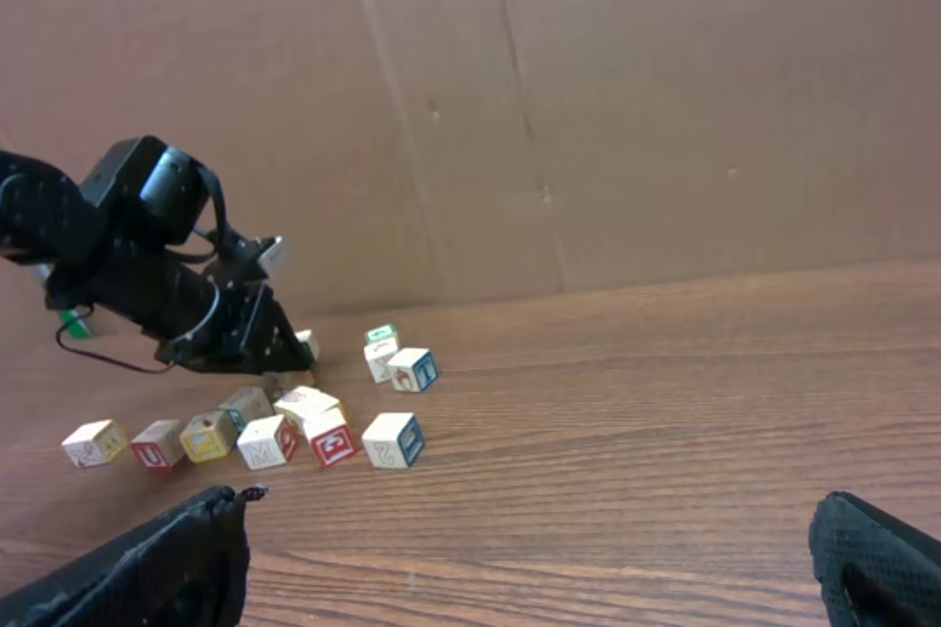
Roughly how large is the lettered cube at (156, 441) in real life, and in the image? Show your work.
Actual size ≈ 4.1 cm
Opposite edges: (154, 424), (160, 471)
Size in pixels = √((160 - 154)² + (471 - 424)²) = 47 px
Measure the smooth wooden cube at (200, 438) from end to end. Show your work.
Actual size ≈ 4.4 cm
Opposite edges: (181, 443), (233, 430)
Size in pixels = √((233 - 181)² + (443 - 430)²) = 54 px
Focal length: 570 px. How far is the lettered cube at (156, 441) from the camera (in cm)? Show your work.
Depth = focal length · actual size / size in pixels = 570 · 4.1 / 47 = 49.7 cm
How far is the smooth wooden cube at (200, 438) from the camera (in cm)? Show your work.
Depth = focal length · actual size / size in pixels = 570 · 4.4 / 54 = 46.4 cm
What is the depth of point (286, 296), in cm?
77.1
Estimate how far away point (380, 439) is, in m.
0.412
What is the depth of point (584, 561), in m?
0.312
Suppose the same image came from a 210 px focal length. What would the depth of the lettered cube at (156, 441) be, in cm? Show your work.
Depth = focal length · actual size / size in pixels = 210 · 4.1 / 47 = 18.3 cm
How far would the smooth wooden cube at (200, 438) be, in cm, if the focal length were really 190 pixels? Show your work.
Depth = focal length · actual size / size in pixels = 190 · 4.4 / 54 = 15.5 cm
